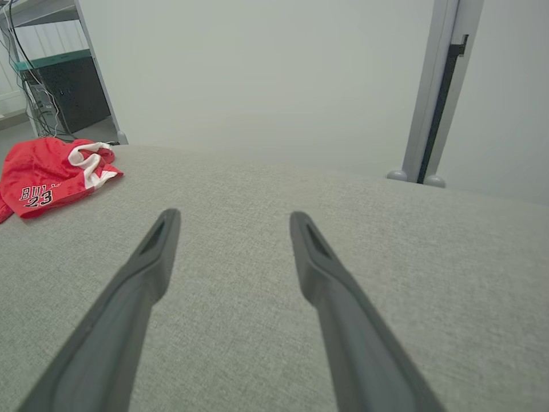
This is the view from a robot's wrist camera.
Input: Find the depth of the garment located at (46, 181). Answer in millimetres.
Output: The camera is 377 mm from the garment located at (46, 181).
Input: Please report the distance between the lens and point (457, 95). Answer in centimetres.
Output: 52.6 cm.
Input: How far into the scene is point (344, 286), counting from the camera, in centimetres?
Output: Close to 7.8 cm.
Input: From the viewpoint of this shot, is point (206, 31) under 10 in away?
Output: no
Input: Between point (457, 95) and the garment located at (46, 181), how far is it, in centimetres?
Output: About 70.2 cm apart.
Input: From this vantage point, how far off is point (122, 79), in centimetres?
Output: Around 86.6 cm.
